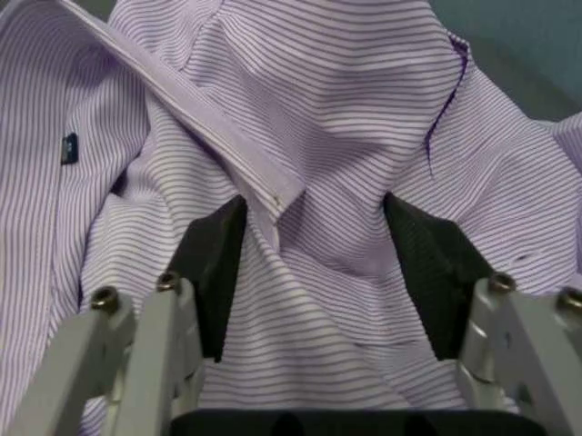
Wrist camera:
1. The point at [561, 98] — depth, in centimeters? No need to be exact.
36
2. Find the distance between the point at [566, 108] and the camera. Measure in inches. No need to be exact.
14
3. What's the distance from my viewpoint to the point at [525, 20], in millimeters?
357
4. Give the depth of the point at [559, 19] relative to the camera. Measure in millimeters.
345
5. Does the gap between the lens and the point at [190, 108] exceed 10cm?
Yes
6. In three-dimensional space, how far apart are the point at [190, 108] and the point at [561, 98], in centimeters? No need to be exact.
44
